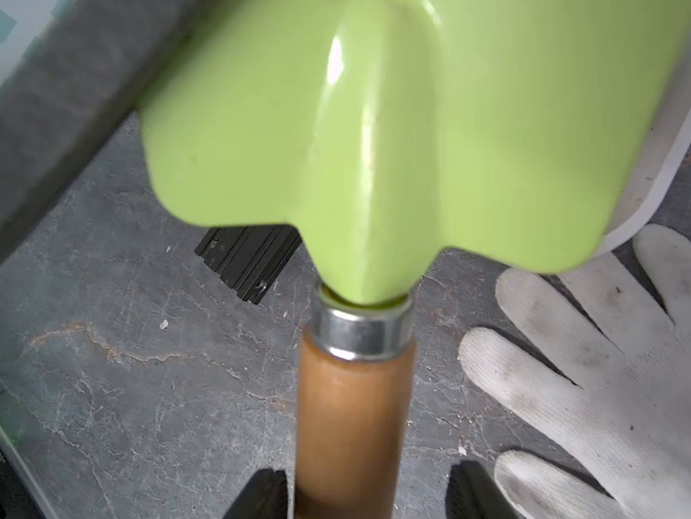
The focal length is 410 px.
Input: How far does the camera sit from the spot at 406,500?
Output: 23.2 centimeters
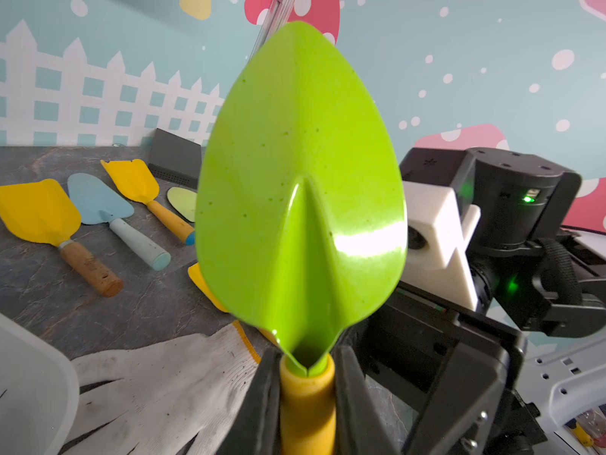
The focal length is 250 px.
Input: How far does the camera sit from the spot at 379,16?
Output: 56.2 centimeters
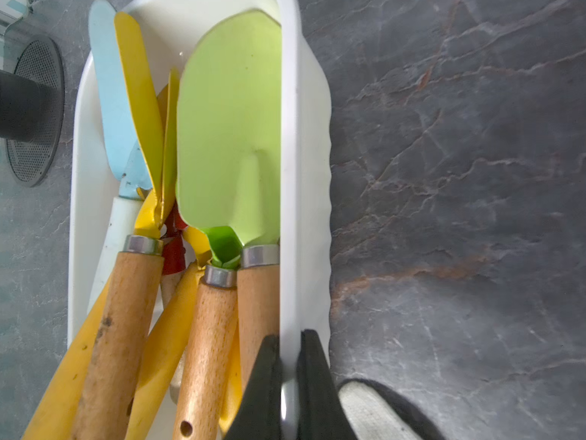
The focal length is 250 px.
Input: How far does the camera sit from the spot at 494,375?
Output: 11.7 centimeters
